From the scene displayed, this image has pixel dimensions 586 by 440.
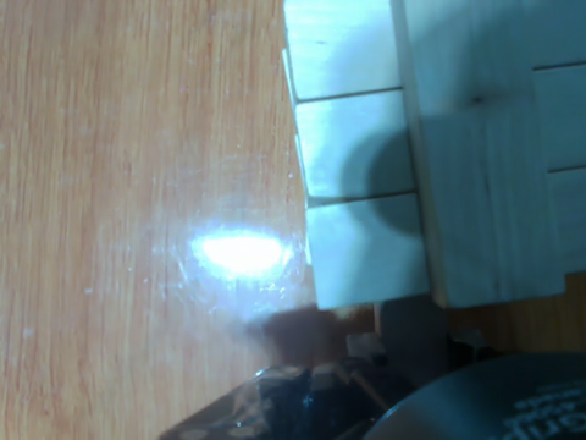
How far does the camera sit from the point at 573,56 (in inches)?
4.99

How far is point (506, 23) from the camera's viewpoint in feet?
0.388

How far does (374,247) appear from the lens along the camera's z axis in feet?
0.434

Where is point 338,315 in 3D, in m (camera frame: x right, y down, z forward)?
(0.020, 0.042, 0.243)

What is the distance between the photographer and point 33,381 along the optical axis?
0.247m

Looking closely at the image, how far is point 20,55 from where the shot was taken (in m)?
0.250

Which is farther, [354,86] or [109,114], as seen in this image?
[109,114]

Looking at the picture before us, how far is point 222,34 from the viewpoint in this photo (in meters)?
0.248

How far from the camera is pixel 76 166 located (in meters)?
0.248

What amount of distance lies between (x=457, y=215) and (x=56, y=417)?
0.208 metres

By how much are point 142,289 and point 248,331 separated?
50 millimetres

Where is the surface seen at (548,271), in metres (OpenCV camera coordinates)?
(0.055, 0.011, 0.117)

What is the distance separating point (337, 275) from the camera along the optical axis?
0.133 meters

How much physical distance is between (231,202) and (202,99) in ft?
0.155

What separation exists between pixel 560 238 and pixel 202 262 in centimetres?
15.9

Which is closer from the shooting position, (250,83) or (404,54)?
(404,54)

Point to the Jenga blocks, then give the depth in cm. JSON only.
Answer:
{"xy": [454, 146], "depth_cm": 11.8}
